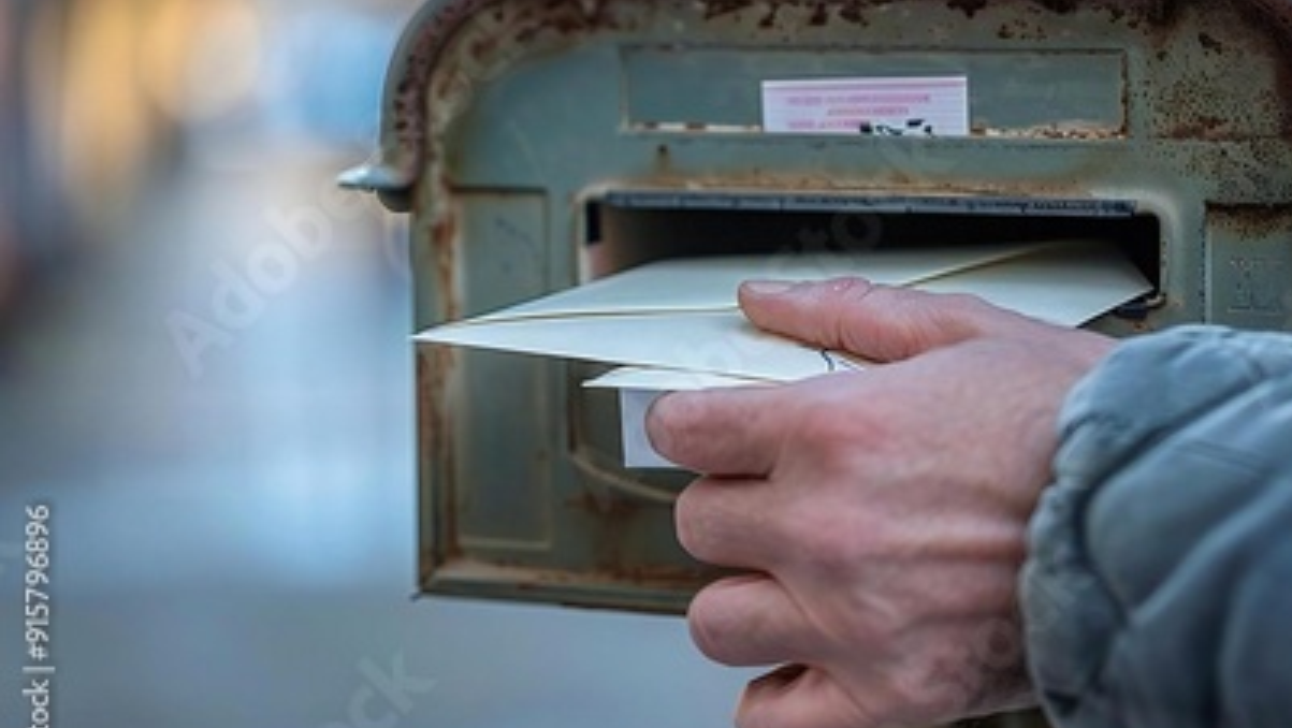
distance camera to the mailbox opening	35.2 inches
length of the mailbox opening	5.8 inches
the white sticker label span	1.9 inches
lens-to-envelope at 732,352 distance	31.0 inches
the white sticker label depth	33.5 inches
